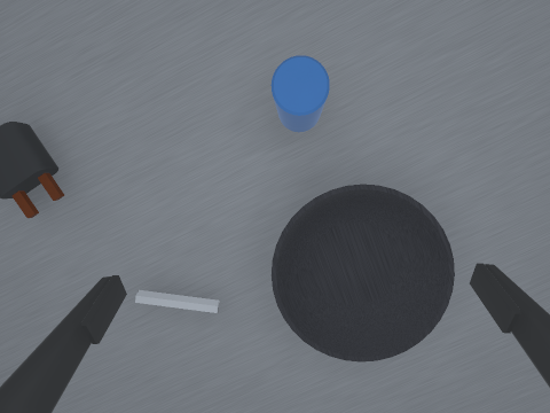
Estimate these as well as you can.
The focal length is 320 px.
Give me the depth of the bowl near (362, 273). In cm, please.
21.1 centimetres
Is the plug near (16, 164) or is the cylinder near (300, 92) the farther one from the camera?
the plug
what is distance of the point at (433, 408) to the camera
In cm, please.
22.0 centimetres
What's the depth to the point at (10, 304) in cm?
23.5 centimetres
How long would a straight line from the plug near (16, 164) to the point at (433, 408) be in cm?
32.3 centimetres
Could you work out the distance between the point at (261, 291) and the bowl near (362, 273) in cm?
7.0 centimetres
